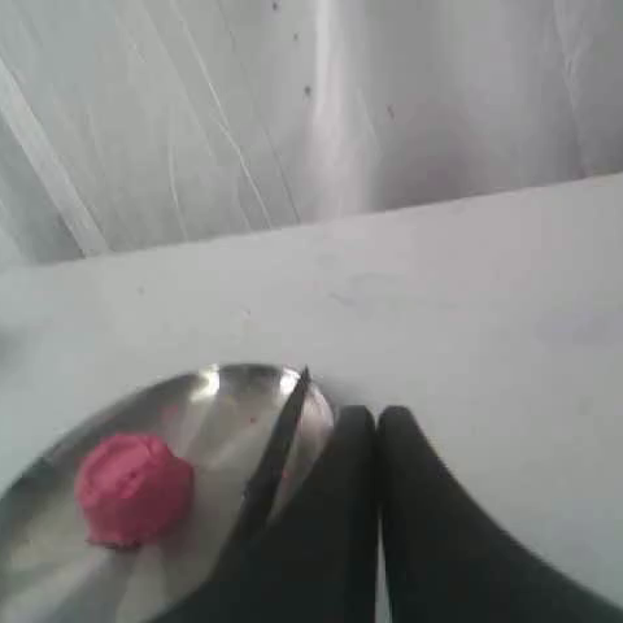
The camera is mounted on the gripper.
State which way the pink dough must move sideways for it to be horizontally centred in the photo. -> right
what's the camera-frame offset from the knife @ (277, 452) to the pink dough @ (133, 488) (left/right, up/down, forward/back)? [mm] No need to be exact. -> left by 90, down by 14 and back by 36
